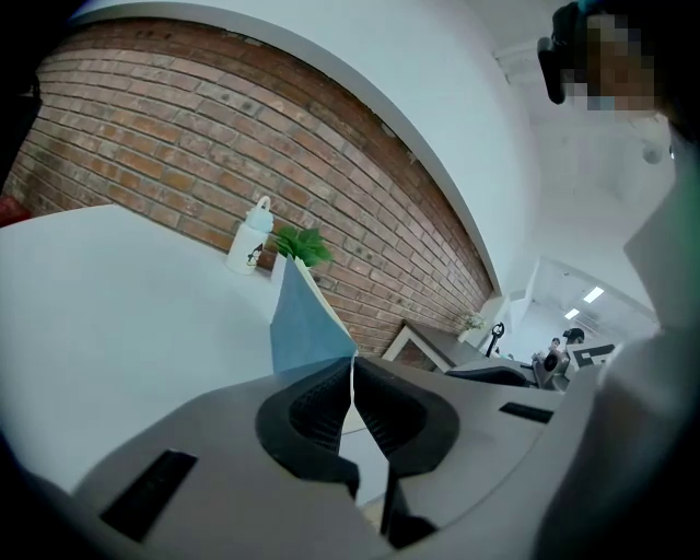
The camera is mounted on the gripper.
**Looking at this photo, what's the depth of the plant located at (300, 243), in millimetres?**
Approximately 451 millimetres.

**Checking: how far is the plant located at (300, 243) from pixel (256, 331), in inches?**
It comes to 11 inches.

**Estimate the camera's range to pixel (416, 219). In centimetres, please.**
I'd say 75 centimetres.

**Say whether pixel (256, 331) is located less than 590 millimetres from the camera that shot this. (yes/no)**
Yes.

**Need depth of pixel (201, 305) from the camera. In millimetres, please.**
Approximately 237 millimetres.

